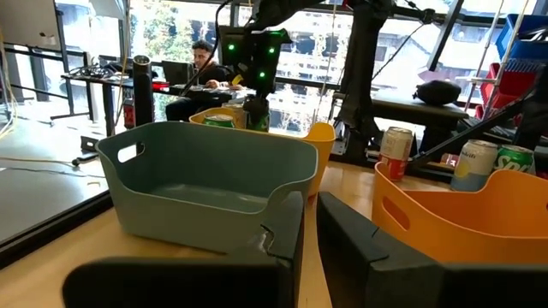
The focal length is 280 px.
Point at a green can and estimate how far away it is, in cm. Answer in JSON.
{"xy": [217, 120], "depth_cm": 50.8}
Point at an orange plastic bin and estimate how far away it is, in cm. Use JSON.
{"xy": [322, 132], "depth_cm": 62.4}
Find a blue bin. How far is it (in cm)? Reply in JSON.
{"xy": [527, 50], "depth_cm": 181.1}
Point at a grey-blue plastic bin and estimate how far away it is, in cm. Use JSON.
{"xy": [194, 189], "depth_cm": 49.4}
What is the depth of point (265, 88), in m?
0.601
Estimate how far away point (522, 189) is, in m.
0.406
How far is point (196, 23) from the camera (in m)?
3.326
